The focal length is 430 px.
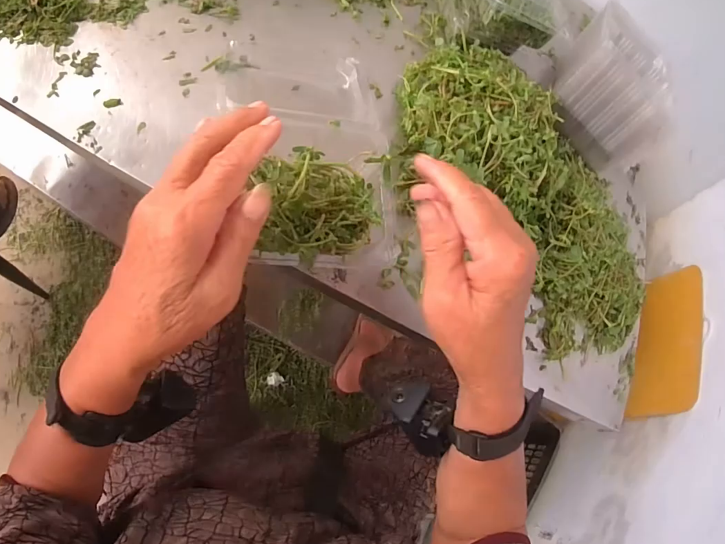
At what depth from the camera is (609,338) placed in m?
0.41

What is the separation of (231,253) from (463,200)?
4.87 inches

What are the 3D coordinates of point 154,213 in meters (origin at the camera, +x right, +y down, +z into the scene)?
(-0.096, -0.026, 0.179)

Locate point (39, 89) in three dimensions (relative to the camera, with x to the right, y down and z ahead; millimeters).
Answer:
(-278, -155, 265)

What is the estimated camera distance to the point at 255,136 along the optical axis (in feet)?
0.66

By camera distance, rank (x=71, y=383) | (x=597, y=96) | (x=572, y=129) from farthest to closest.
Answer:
1. (x=572, y=129)
2. (x=597, y=96)
3. (x=71, y=383)

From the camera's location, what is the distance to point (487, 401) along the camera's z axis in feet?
0.80

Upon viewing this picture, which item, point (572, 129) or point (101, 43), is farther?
point (572, 129)

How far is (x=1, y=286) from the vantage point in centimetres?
81.3

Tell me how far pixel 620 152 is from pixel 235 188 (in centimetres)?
44.7

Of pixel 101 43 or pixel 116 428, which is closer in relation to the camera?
pixel 116 428

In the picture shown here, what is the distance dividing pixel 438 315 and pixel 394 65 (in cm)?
30.2

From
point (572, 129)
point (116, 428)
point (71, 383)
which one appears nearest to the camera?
point (71, 383)

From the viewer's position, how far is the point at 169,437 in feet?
1.29

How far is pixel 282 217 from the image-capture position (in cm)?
28.0

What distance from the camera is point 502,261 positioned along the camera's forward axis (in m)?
0.21

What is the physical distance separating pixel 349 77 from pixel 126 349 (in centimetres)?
30.8

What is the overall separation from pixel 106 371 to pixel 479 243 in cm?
20.5

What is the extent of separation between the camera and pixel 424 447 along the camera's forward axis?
0.29 metres

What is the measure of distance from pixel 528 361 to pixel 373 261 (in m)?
0.18

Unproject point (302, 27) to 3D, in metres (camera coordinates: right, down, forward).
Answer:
(-0.056, -0.257, 0.392)

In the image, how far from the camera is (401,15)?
0.45m
